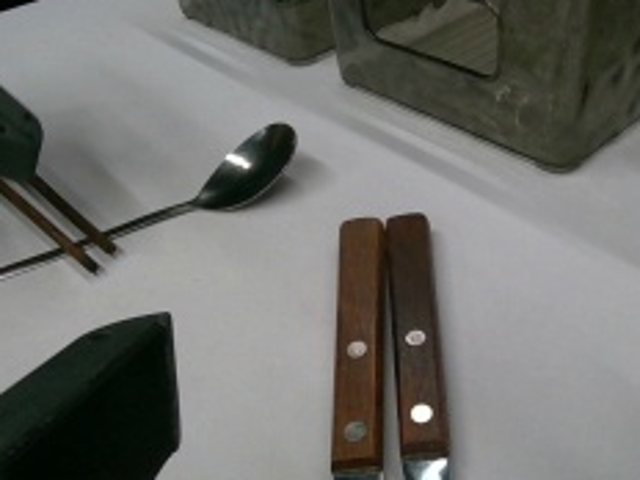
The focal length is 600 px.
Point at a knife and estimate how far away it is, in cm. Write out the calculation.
Position in the image: (360, 420)
Edges: (335, 413), (379, 413)
Size in the image = 379 − 335 = 44 px
True size ≈ 1.2 cm
Depth = focal length × true size ÷ size in the image = 600 × 1.2 ÷ 44 = 16.4 cm
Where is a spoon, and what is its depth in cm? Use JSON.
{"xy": [249, 172], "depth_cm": 24.6}
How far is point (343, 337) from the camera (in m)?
0.181
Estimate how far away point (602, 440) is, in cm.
15.9
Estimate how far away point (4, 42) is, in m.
0.434
